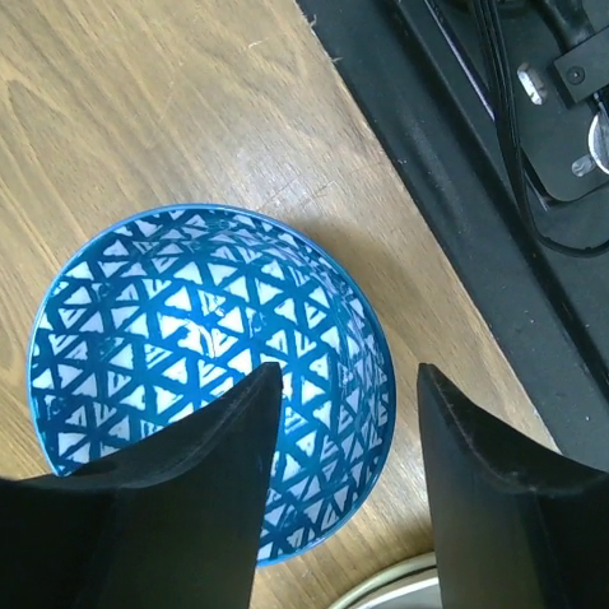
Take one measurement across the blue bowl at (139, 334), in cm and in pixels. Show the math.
Actual size ≈ 11.4 cm
Opposite edges: (48, 294), (389, 446)
Size in the image = √((389 − 48)² + (446 − 294)²) = 373 px
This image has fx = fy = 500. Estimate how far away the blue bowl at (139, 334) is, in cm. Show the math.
Distance from the camera = focal length × actual size ÷ size in the image = 500 × 11.4 ÷ 373 = 15.3 cm
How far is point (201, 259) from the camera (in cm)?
16.7
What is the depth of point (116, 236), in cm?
14.9
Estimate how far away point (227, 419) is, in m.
0.099
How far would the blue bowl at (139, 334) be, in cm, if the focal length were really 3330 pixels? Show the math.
Distance from the camera = focal length × actual size ÷ size in the image = 3330 × 11.4 ÷ 373 = 101.8 cm
